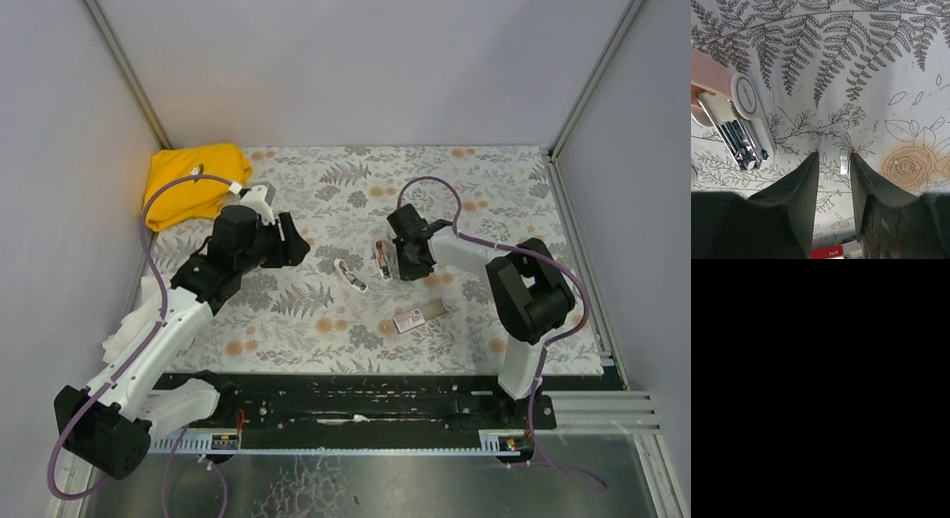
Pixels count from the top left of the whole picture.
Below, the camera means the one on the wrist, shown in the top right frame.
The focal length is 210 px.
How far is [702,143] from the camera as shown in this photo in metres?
0.15

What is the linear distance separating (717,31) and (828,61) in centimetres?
6.2

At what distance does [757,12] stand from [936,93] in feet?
0.37

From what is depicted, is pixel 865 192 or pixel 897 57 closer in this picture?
pixel 865 192

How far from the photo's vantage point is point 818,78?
0.13 metres

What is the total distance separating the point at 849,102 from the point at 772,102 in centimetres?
4.8

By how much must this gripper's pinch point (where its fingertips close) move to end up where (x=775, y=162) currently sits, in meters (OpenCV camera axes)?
(-0.042, 0.004, 0.008)

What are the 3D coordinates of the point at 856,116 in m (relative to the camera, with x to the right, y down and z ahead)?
(0.023, -0.009, 0.136)

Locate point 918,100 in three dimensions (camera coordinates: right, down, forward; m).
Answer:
(0.062, -0.018, 0.129)

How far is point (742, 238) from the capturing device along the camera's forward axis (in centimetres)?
3.9

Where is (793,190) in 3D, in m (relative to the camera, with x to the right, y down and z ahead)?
(-0.010, 0.024, 0.082)

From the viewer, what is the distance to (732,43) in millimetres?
120

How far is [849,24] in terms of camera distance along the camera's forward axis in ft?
0.37

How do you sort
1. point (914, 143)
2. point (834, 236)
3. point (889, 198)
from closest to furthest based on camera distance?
1. point (889, 198)
2. point (914, 143)
3. point (834, 236)

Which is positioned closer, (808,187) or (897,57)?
(808,187)

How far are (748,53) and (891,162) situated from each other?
11.8 centimetres

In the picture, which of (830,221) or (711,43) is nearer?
(711,43)

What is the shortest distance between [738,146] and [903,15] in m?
0.12

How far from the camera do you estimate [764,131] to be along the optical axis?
0.450 feet

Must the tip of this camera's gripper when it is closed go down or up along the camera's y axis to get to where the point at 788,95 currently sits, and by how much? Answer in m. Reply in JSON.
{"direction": "up", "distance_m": 0.041}

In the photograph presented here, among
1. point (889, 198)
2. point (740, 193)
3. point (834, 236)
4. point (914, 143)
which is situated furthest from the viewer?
point (834, 236)

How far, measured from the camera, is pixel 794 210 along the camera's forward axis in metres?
0.07

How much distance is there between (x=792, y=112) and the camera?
5.41 inches

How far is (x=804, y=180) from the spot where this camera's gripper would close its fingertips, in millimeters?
58

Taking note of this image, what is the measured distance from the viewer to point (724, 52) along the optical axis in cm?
12.3

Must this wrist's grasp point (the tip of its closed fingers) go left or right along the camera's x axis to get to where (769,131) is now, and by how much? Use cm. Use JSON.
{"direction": "left", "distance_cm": 4.4}

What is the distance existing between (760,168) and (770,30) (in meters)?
0.09
